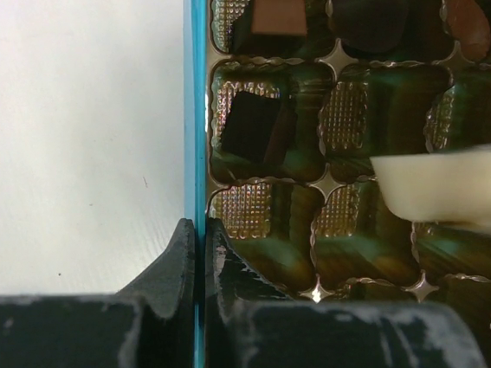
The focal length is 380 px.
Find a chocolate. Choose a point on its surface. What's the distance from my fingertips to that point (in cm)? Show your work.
Where the fingertips would meet: at (202, 226), depth ≈ 14.9 cm
Chocolate: at (371, 5), depth ≈ 17.2 cm
Forward = object depth - fingertip depth = 17.2 - 14.9 = 2.3 cm
Right of the fingertips ≈ 7.7 cm
Down from the fingertips ≈ -9.9 cm
Straight-line distance = √(forward² + right² + down²) = √(2.3² + 7.7² + (-9.9)²) = 12.8 cm
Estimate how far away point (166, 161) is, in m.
0.24
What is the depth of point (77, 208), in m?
0.24
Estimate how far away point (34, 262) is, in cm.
24.4
